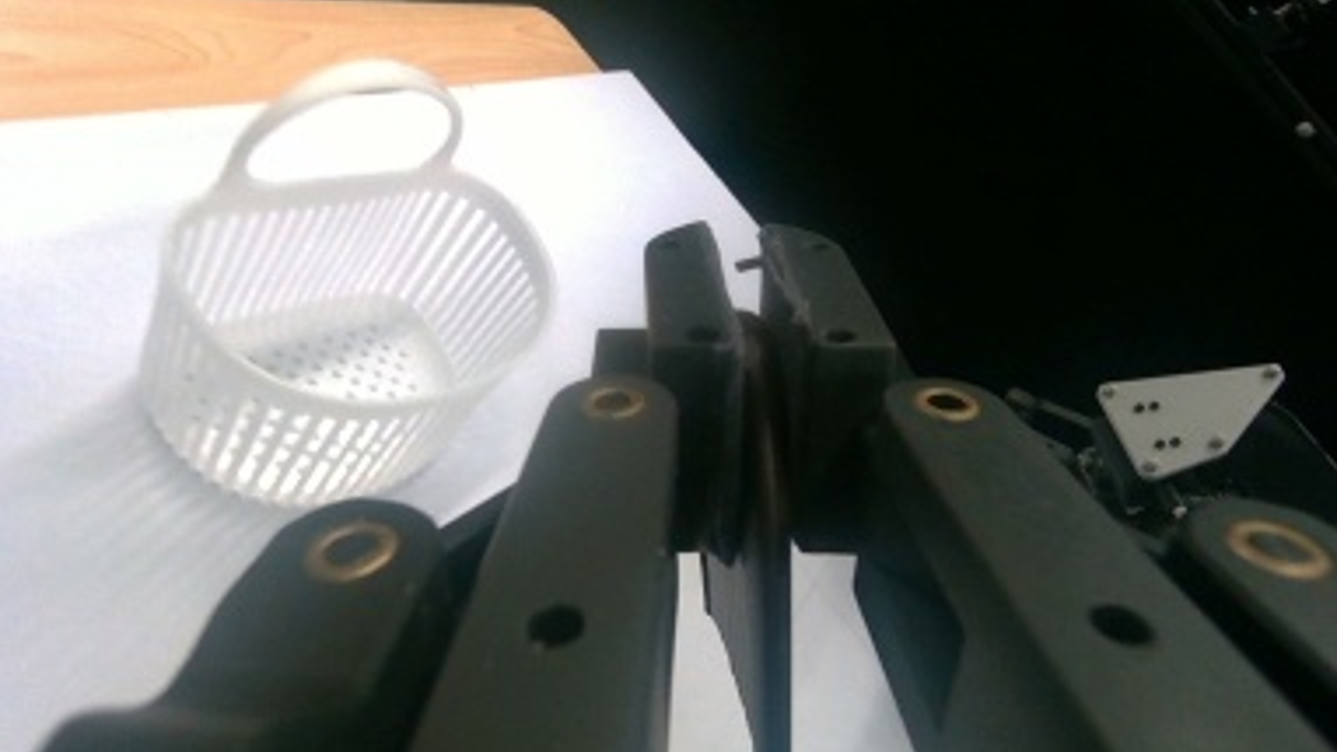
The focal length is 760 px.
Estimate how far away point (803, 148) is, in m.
1.239
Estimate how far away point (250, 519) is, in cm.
28.1
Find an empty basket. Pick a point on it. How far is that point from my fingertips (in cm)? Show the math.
Where the fingertips would meet: at (719, 331), depth ≈ 10.8 cm
Empty basket: at (337, 348), depth ≈ 33.8 cm
Ahead = object depth − fingertip depth = 33.8 − 10.8 = 23.0 cm
Right of the fingertips ≈ -16.0 cm
Down from the fingertips ≈ -0.3 cm
Straight-line distance = √(ahead² + right² + down²) = √(23.0² + (-16.0)² + (-0.3)²) = 28.0 cm
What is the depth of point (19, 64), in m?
0.343
